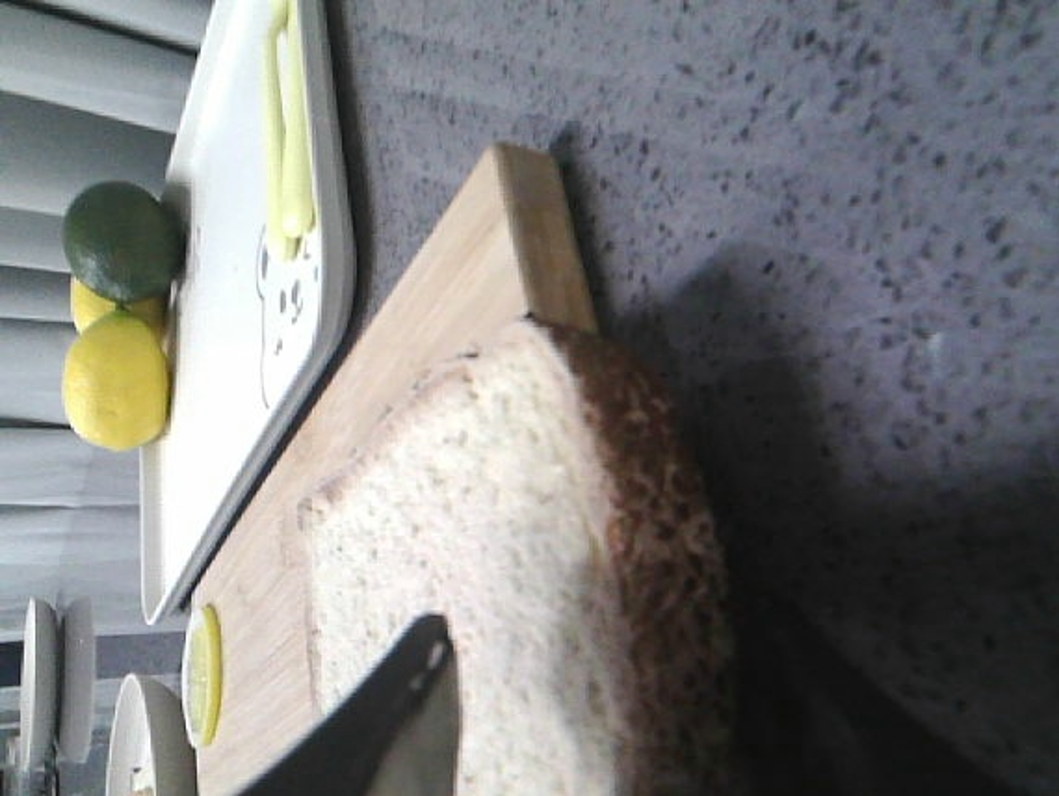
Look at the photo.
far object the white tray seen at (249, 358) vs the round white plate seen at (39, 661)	the round white plate
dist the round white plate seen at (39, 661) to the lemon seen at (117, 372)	77.4cm
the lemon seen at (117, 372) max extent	8.6cm
